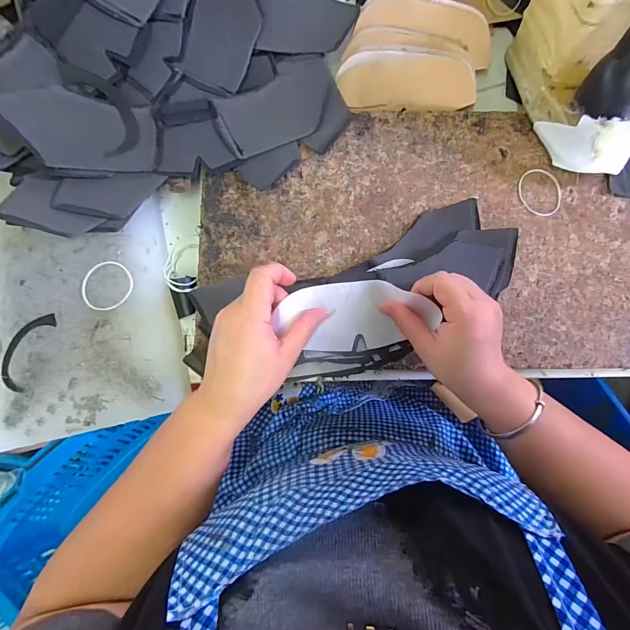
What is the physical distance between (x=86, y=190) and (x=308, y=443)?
348 millimetres

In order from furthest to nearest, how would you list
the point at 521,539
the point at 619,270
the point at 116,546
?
the point at 619,270
the point at 116,546
the point at 521,539

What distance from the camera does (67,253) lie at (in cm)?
41.1

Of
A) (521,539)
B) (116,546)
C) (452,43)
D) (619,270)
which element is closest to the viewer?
(521,539)

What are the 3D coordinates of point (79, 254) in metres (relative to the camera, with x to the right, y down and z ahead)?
(-0.245, -0.064, 0.410)

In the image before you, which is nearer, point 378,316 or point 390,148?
point 378,316

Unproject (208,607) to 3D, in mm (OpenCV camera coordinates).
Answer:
(-53, 150, 190)

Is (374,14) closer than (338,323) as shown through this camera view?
No

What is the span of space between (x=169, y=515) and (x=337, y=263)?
10.46 inches

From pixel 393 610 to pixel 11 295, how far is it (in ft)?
1.482

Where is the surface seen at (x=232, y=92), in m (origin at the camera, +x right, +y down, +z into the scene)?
(-0.088, -0.247, 0.408)

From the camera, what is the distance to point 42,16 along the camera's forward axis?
1.194ft

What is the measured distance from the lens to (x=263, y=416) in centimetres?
45.9

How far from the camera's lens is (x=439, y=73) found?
1.313 ft

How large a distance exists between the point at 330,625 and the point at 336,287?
0.234 m

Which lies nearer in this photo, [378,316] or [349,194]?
[378,316]

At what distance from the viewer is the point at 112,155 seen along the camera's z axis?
15.38 inches

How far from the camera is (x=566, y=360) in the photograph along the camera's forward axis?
350mm

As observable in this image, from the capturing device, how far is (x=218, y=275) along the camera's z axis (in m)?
0.396

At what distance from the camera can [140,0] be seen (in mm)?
375

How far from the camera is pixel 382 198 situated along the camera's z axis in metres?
0.393

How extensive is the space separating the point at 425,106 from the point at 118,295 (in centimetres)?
40.2

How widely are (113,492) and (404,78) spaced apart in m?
0.501
